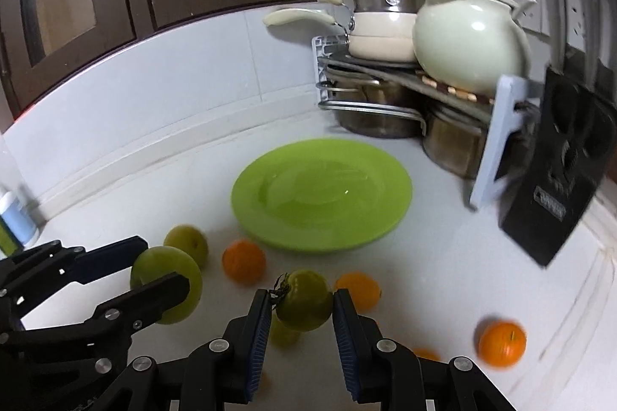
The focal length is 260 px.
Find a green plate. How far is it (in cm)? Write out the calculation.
Location: (315, 195)
Edge pixels: (231, 195), (411, 195)
Apparent span = 411 - 231 = 180 px
Physical span ~ 21.5 cm
Distance from the camera = focal length * physical span / apparent span = 260 * 21.5 / 180 = 31.1 cm
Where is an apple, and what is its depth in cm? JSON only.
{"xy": [185, 237], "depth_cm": 23.7}
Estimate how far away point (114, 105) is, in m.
0.369
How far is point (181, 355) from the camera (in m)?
0.194
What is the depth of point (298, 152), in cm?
38.3
